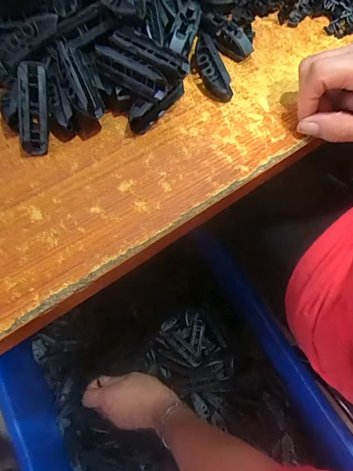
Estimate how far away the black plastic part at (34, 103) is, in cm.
27.2
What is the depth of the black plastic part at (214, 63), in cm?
30.6
